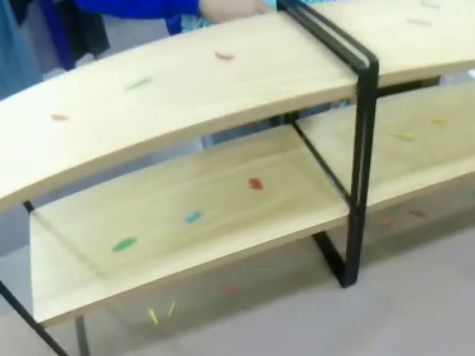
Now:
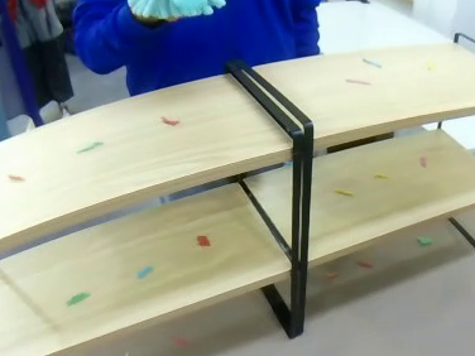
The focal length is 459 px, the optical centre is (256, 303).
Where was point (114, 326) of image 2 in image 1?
[163, 272]
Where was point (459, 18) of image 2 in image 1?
out of view
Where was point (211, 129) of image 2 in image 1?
[268, 64]
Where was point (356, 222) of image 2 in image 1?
[415, 168]
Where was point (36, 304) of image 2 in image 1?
[79, 251]
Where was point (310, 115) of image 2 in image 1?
[373, 51]
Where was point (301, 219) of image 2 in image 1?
[362, 160]
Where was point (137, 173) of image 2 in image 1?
[190, 108]
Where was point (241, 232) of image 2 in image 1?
[296, 176]
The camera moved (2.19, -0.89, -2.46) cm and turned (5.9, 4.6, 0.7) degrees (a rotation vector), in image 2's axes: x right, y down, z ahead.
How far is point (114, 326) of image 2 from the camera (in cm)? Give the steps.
In image 1: (163, 272)
Lens distortion: too large to triangulate
Estimated depth ~ 52.8 cm
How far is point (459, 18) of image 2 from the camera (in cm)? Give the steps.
In image 1: out of view, so can't triangulate
Estimated depth ~ 151.5 cm
